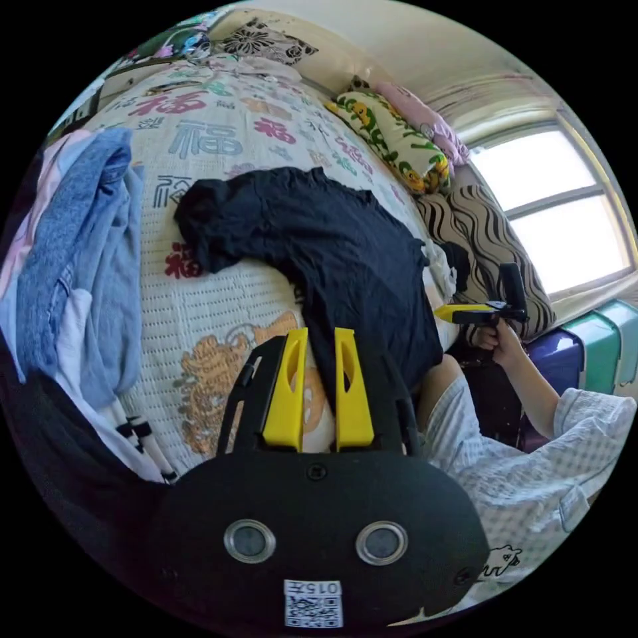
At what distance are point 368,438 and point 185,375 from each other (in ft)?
0.650

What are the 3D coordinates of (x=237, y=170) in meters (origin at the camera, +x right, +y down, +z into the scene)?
(-0.157, -0.285, 0.248)

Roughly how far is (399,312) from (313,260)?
268 millimetres

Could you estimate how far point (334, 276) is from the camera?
0.329m

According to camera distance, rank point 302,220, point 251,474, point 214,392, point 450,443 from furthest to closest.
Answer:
point 450,443, point 302,220, point 214,392, point 251,474

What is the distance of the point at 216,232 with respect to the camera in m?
0.198

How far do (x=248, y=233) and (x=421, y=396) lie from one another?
73.9 centimetres

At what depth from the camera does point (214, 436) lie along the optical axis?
0.560 feet

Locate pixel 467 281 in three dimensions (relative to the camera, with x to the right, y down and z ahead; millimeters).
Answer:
(942, -289, 976)

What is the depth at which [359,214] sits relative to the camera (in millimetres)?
443

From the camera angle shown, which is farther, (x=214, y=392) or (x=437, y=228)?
(x=437, y=228)

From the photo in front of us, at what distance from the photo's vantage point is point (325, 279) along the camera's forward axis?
0.310 m

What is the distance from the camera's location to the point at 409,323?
46.5 centimetres

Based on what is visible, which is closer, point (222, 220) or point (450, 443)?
point (222, 220)

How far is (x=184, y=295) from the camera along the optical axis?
0.180 meters

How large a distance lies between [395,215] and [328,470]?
838mm

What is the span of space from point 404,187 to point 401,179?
74 mm

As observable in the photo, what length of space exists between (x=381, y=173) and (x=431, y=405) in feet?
3.694

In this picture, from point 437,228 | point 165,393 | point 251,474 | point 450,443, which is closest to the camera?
point 251,474

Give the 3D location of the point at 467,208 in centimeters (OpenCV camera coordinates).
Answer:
(101.3, -82.2, 90.4)

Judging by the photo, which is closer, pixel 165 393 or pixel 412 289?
pixel 165 393

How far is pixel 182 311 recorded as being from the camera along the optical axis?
0.176 metres

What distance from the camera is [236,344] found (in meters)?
0.213
